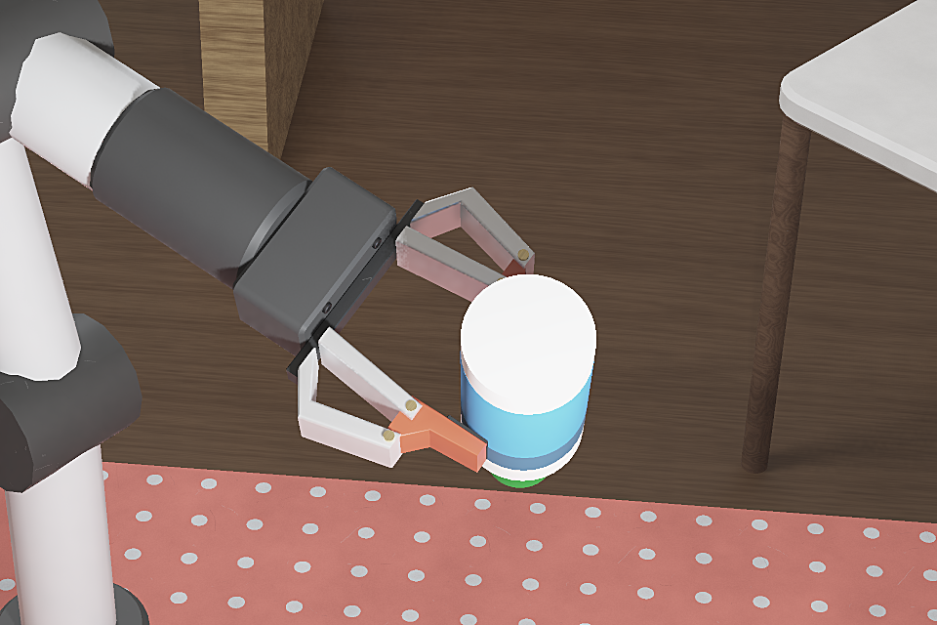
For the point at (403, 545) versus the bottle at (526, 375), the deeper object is the point at (403, 545).
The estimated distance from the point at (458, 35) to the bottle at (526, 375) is 232 cm.
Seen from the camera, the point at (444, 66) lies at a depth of 309 cm.
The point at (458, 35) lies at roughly 315 cm from the camera.
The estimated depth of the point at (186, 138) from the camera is 95 cm.
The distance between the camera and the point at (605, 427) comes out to 250 cm.
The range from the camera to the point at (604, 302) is 268 cm.
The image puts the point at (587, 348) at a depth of 87 cm.
